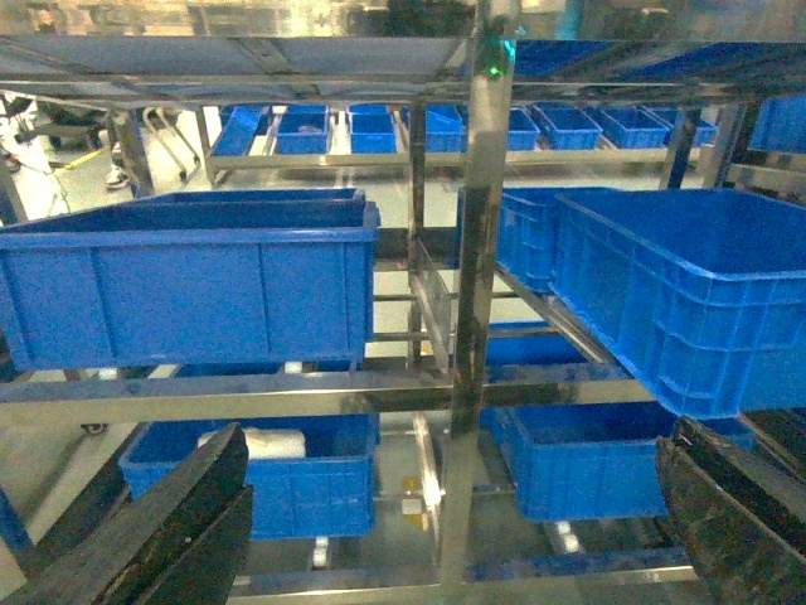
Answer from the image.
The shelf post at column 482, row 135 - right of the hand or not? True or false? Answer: True
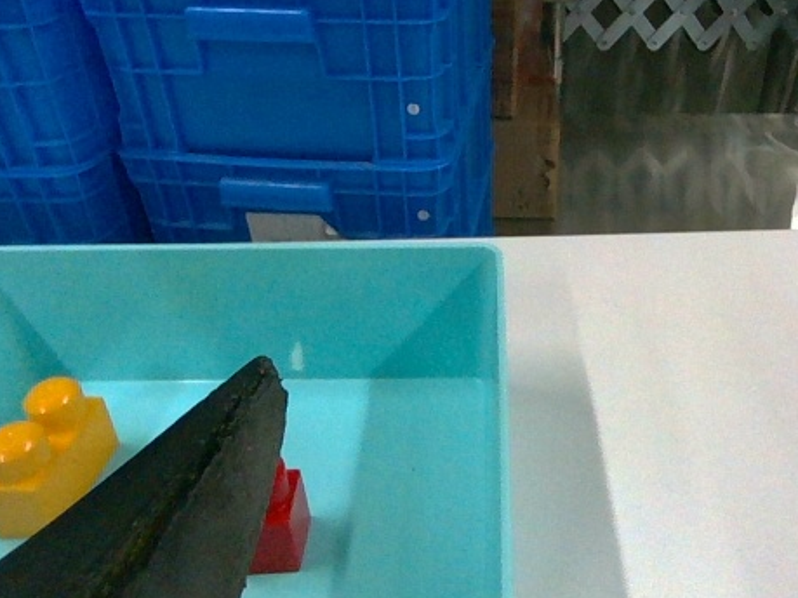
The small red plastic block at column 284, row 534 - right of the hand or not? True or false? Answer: False
